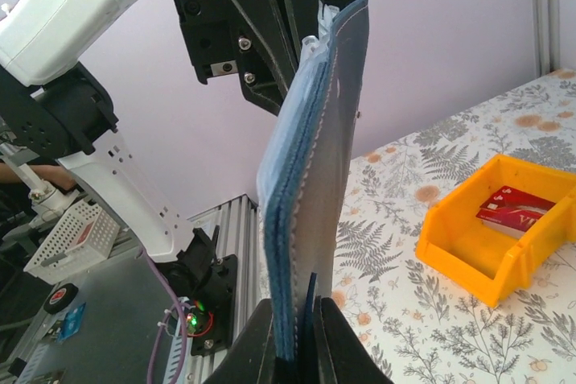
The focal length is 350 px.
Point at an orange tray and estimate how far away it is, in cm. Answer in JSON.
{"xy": [490, 261], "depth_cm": 44.8}
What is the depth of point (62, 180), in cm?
129.9
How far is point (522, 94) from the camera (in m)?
0.691
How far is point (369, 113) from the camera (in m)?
0.768
